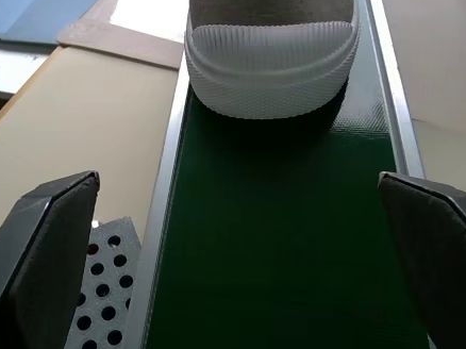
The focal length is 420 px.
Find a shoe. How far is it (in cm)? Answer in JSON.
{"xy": [272, 36], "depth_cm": 14.7}
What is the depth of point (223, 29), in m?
0.150
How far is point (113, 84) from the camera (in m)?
0.270
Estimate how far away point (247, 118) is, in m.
0.167
